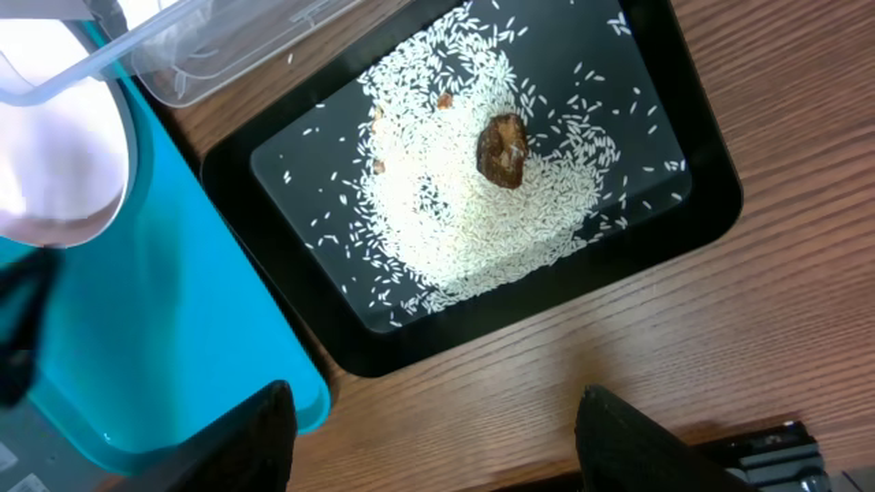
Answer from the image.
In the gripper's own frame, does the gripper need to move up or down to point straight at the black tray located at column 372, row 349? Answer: down
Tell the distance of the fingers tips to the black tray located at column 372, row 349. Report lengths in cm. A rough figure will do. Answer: 25 centimeters
